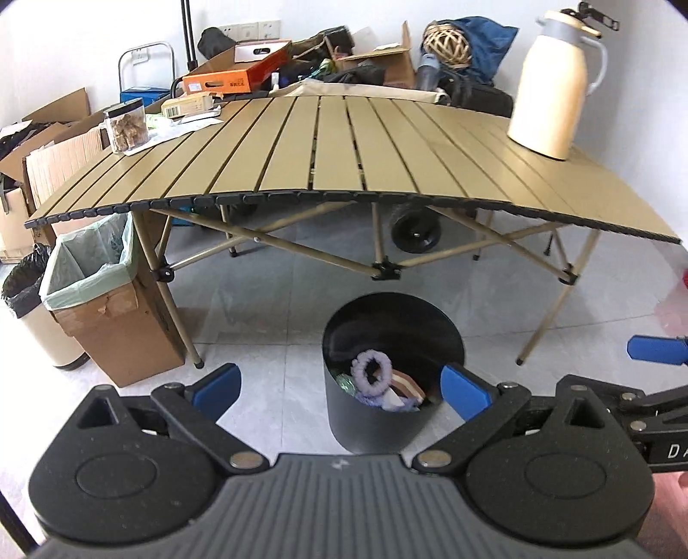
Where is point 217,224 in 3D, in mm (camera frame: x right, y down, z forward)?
(-182, -92, 438)

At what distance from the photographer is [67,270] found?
1.750 feet

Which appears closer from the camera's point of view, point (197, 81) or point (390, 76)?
point (197, 81)

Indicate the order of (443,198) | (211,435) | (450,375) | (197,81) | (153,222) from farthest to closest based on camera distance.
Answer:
(153,222)
(197,81)
(443,198)
(450,375)
(211,435)

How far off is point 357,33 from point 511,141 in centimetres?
77.7

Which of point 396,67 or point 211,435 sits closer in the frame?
point 211,435

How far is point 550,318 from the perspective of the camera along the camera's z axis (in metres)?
0.615

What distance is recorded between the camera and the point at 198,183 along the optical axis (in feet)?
1.148

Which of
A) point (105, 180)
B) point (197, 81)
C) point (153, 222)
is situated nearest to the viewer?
point (105, 180)

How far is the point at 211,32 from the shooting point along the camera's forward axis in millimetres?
884

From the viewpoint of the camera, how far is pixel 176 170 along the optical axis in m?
0.384

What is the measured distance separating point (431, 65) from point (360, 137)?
0.612 metres

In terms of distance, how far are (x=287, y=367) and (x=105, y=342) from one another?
0.428m

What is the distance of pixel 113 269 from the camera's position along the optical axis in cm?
46.6

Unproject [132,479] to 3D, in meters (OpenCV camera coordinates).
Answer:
(-0.041, 0.038, 0.045)

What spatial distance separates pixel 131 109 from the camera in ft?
1.430

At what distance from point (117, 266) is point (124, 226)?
8.44 inches

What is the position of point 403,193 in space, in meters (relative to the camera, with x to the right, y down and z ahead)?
(0.068, -0.102, 0.338)

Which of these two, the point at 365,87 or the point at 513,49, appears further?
the point at 513,49

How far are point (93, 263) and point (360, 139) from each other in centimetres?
67.2

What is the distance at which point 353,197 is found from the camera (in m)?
0.335

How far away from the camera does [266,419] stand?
25.16 inches

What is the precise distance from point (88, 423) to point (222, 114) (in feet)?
2.353
